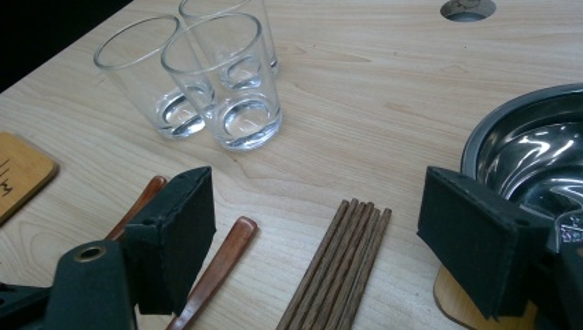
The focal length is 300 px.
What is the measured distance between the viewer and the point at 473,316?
14.5 centimetres

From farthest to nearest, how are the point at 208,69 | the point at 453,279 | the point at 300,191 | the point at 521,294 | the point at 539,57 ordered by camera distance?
the point at 539,57 > the point at 300,191 > the point at 208,69 > the point at 453,279 > the point at 521,294

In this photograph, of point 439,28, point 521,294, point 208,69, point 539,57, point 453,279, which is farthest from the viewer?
point 439,28

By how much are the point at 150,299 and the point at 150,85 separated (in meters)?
0.20

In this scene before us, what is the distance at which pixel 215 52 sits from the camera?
248mm

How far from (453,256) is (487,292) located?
0.044ft

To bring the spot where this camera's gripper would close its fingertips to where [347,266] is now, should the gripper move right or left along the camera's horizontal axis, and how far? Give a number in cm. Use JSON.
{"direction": "right", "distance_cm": 2.4}

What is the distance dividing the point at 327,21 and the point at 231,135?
20.1 centimetres

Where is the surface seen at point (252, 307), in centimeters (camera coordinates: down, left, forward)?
(8.4, 2.2, 17.5)

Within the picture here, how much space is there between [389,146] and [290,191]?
0.08 metres

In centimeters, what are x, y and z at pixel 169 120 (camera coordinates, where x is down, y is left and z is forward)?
(-4.0, 10.8, 26.6)

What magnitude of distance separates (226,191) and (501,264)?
190 millimetres

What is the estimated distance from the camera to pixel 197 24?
229mm

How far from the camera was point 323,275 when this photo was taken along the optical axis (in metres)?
0.17

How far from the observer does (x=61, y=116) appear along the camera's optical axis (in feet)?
1.16

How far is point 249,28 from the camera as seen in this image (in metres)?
0.22

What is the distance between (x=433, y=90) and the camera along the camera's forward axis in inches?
9.64

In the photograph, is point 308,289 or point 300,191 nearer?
point 308,289

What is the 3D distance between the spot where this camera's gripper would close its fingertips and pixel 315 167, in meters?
0.11

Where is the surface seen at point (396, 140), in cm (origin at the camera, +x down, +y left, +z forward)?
(-1.8, -7.9, 22.2)

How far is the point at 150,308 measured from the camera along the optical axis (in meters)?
0.07

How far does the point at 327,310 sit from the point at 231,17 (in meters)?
0.21

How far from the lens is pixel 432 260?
16.7 cm

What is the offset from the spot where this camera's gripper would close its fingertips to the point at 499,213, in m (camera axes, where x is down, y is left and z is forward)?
(0.005, -0.039, -0.044)

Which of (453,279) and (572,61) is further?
(572,61)

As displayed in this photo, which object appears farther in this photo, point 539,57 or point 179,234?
point 539,57

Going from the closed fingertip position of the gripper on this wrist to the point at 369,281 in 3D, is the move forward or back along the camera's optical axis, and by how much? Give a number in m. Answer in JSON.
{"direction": "forward", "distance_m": 0.056}
